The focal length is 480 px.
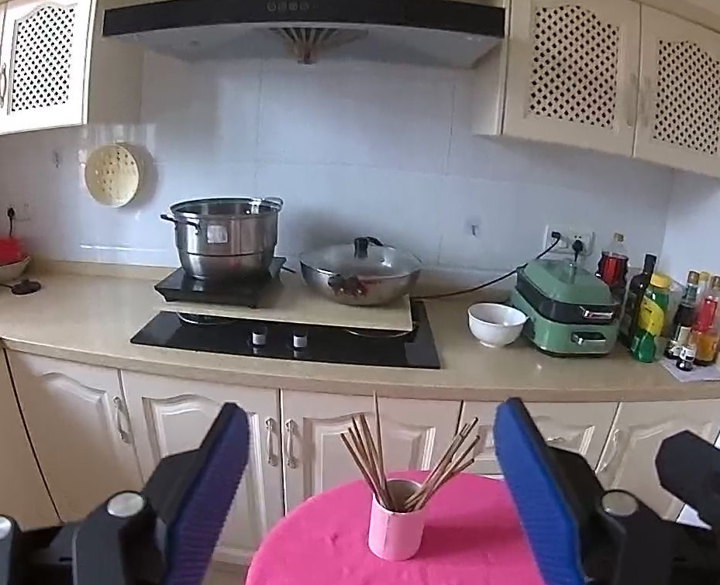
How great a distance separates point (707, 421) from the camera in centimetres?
104.2

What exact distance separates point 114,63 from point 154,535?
1.507 meters

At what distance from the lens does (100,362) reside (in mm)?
1041

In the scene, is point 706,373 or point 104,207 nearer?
point 706,373

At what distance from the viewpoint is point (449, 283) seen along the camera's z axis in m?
1.550

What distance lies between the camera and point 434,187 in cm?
145.6

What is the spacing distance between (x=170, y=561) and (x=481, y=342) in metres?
1.216

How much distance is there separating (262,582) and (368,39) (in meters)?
1.167

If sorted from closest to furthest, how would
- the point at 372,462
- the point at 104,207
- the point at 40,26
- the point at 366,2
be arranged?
the point at 372,462 → the point at 366,2 → the point at 40,26 → the point at 104,207

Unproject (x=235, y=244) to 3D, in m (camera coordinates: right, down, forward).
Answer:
(-0.312, -0.120, 1.161)

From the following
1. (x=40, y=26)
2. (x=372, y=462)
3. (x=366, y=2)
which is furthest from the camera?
(x=40, y=26)

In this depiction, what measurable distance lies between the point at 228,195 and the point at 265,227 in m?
0.371

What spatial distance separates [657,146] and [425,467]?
3.439 ft

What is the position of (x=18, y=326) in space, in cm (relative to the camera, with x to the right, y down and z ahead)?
(-97.4, 9.9, 110.6)

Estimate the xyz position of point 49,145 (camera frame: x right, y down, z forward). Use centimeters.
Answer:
(-115.9, -54.5, 144.3)

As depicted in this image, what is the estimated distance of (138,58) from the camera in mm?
1312

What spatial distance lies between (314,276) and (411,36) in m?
0.621

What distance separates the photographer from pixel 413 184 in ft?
4.781

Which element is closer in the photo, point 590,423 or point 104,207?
point 590,423

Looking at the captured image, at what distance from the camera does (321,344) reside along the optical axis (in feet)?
3.840

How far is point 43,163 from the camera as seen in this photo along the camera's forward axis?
4.803 feet

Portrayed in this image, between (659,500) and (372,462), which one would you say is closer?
(372,462)

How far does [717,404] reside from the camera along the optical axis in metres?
1.024
